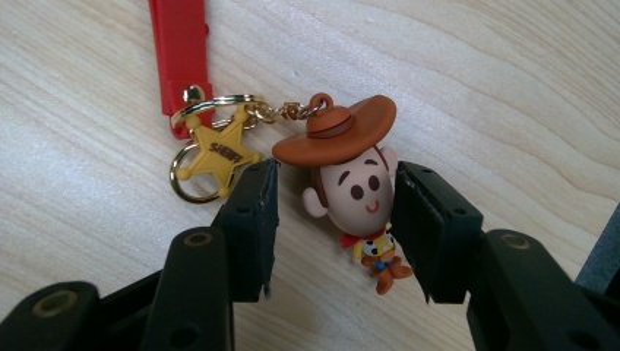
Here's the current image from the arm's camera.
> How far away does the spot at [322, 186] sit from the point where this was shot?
0.092 m
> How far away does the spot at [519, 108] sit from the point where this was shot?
0.134 m
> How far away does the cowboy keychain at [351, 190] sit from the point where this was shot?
0.089 m
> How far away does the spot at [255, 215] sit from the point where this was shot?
0.072 m
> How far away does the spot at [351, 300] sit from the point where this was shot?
0.128 m
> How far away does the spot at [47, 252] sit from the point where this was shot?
0.108 m
